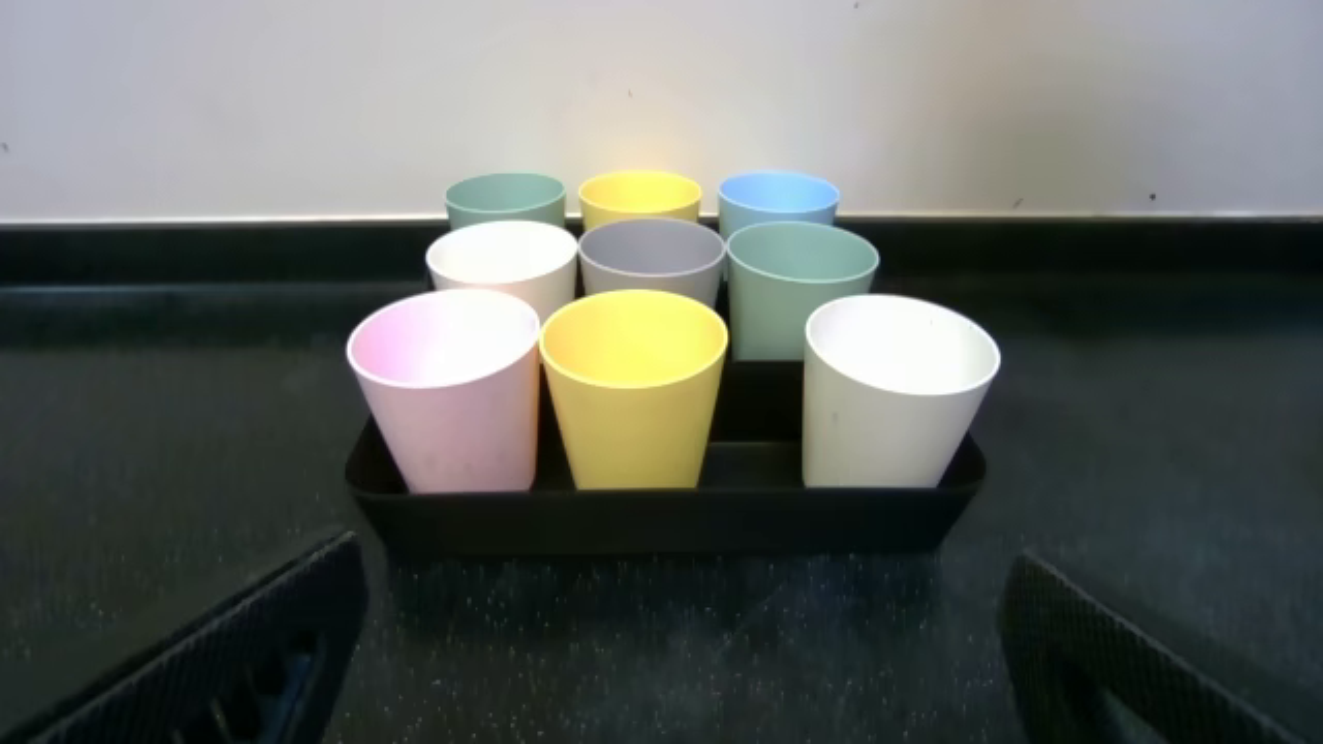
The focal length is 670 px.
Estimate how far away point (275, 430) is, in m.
0.358
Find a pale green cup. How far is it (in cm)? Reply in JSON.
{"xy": [801, 261], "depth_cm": 36.9}
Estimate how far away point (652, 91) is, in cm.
43.9
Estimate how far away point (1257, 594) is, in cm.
27.1
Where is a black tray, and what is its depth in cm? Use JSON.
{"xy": [751, 513], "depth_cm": 26.9}
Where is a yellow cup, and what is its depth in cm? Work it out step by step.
Location: (635, 342)
Endpoints: (632, 290), (636, 486)
Size in the image = sqrt((636 - 632)^2 + (486 - 290)^2) = 196 px
Actual size ≈ 8.6 cm
Depth = focal length * actual size / size in the image = 670 * 8.6 / 196 = 29.4 cm
